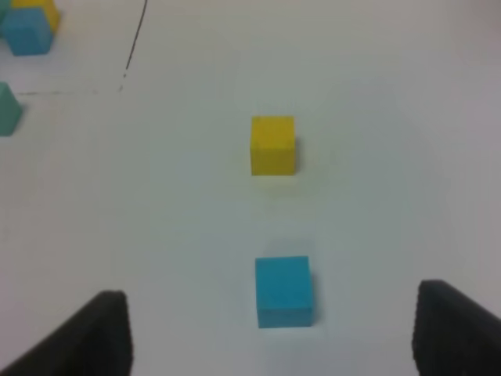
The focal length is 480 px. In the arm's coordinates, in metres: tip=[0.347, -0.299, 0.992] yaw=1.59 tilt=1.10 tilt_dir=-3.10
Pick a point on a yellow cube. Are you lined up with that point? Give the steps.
Yellow cube: pixel (272, 146)
Where the gripper would land, going straight down: below the picture
Error right in the picture ~ 0.019 m
Error up in the picture ~ 0.250 m
Picture right, in the arm's axes = (cos(yaw), sin(yaw)) = (cos(1.59), sin(1.59)) = (-0.019, 1.000)
Picture up, in the arm's axes = (-sin(yaw), cos(yaw)) = (-1.000, -0.019)
Move = error right * picture right + error up * picture up = 0.019 * (-0.019, 1.000) + 0.250 * (-1.000, -0.019) = (-0.250, 0.014) m
New position = tip + move = (0.347, -0.299) + (-0.250, 0.014) = (0.097, -0.285) m
Distance to move = sqrt((-0.250)**2 + 0.014**2) = 0.250 m
Lined up (within 0.02 m)? 0.250 >= 0.02, so no
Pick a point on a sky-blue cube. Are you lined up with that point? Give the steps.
Sky-blue cube: pixel (282, 291)
Where the gripper would land, going straight down: below the picture
Error right in the picture ~ 0.021 m
Error up in the picture ~ 0.110 m
Picture right, in the arm's axes = (cos(yaw), sin(yaw)) = (cos(1.59), sin(1.59)) = (-0.019, 1.000)
Picture up, in the arm's axes = (-sin(yaw), cos(yaw)) = (-1.000, -0.019)
Move = error right * picture right + error up * picture up = 0.021 * (-0.019, 1.000) + 0.110 * (-1.000, -0.019) = (-0.110, 0.019) m
New position = tip + move = (0.347, -0.299) + (-0.110, 0.019) = (0.237, -0.280) m
Distance to move = sqrt((-0.110)**2 + 0.019**2) = 0.112 m
Lined up (within 0.02 m)? 0.112 >= 0.02, so no
